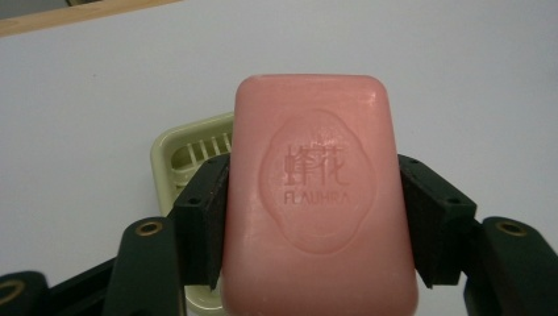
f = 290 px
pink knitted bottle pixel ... no pink knitted bottle in view
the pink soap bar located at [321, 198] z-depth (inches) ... 3
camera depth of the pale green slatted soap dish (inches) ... 8
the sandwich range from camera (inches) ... no sandwich in view
